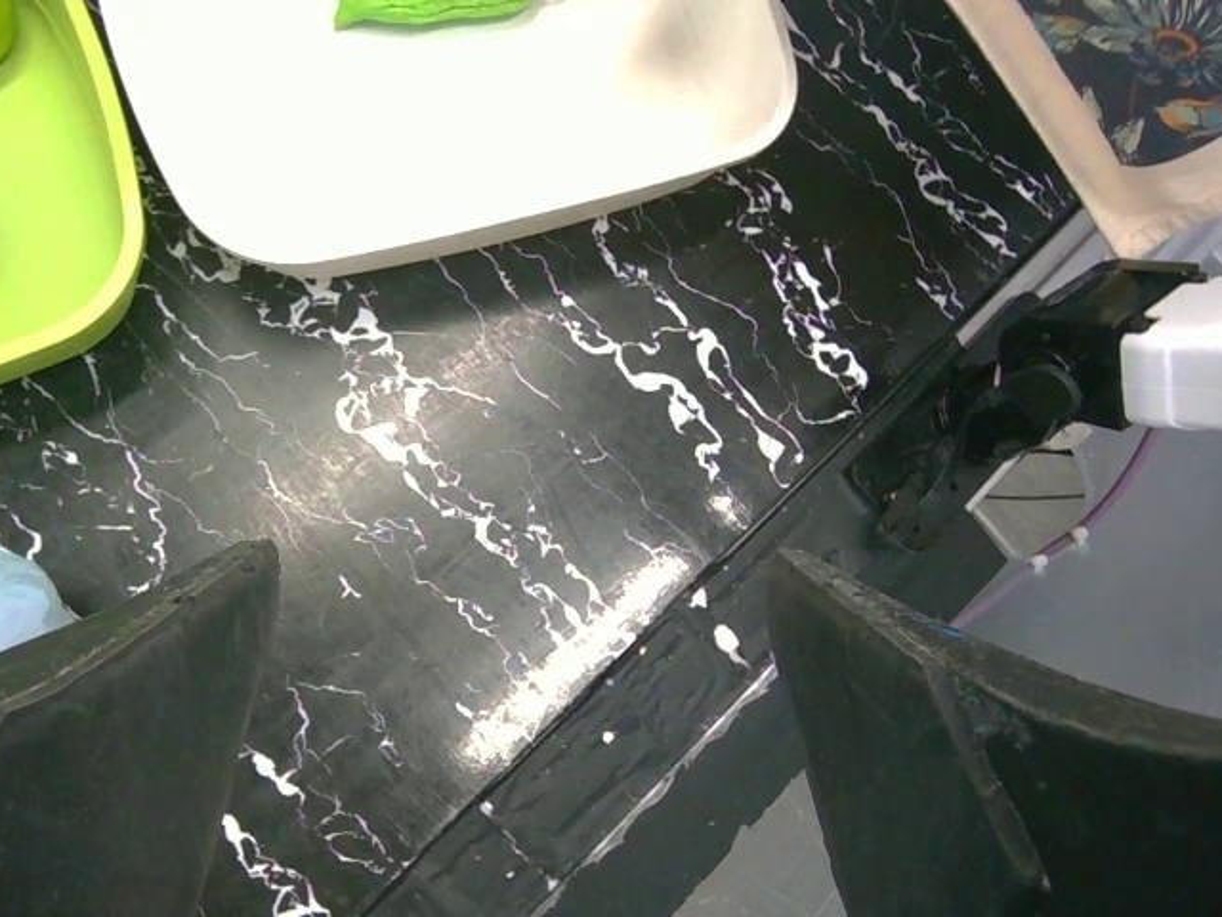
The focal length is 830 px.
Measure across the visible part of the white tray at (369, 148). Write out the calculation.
Physical size ≈ 33.4 cm
Edge pixels: (146, 137), (774, 137)
Apparent size = 774 - 146 = 628 px
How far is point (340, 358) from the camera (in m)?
0.48
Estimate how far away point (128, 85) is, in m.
0.40
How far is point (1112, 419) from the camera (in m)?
0.41
